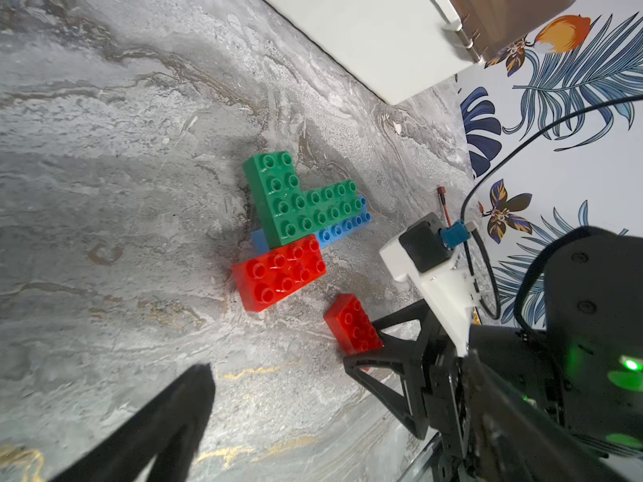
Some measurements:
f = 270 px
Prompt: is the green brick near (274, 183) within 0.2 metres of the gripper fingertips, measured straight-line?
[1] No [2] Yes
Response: 2

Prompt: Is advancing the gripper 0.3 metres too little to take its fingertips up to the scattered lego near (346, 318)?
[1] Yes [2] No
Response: 2

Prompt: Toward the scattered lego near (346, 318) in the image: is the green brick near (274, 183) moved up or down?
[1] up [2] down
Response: 2

